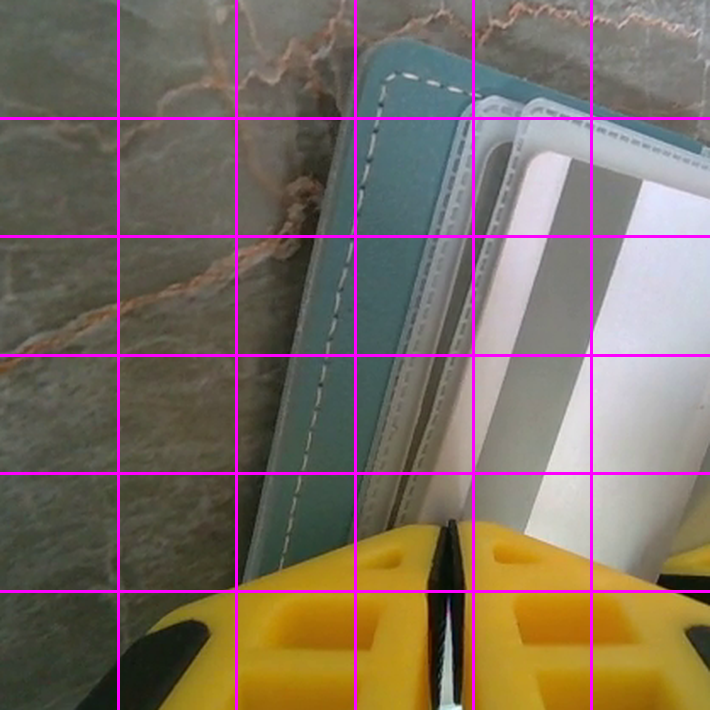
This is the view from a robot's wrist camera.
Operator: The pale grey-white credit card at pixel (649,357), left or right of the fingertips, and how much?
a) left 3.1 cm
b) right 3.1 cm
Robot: b
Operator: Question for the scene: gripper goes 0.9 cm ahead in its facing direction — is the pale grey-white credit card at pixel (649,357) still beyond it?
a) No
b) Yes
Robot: b
